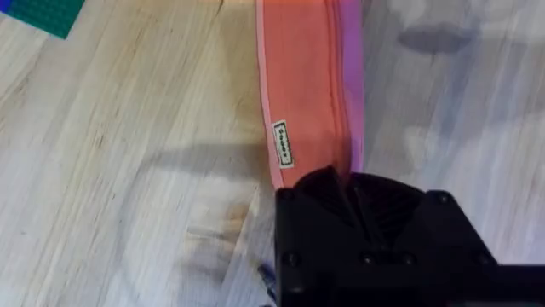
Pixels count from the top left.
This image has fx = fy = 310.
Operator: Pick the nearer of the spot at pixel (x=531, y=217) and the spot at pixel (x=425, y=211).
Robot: the spot at pixel (x=425, y=211)
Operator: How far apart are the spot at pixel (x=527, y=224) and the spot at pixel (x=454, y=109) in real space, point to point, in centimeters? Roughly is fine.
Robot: 13cm
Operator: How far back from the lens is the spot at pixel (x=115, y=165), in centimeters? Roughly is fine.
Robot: 28cm
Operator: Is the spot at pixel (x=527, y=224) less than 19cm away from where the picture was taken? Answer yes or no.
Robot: no
